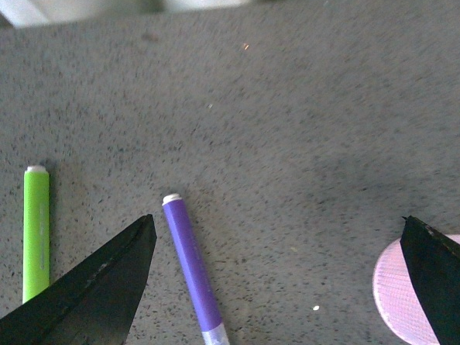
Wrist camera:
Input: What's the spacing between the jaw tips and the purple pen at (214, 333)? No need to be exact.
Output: 142 mm.
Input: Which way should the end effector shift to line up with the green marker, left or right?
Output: Left.
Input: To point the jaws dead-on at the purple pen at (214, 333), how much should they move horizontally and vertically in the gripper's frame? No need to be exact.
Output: Left: 31 mm, down: 132 mm.
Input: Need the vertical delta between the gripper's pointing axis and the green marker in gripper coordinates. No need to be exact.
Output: Down: 86 mm.
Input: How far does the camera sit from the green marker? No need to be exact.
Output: 213 mm.
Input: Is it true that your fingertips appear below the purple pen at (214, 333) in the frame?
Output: No.
